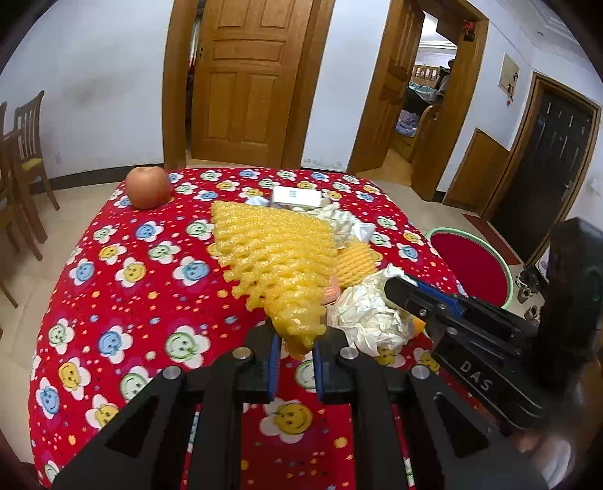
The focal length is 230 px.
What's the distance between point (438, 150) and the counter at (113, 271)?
2.33 m.
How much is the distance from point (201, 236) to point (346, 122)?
1.47 m.
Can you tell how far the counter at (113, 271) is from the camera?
0.20 m.
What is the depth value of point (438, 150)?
1.72 m.
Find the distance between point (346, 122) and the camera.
1.39 m.
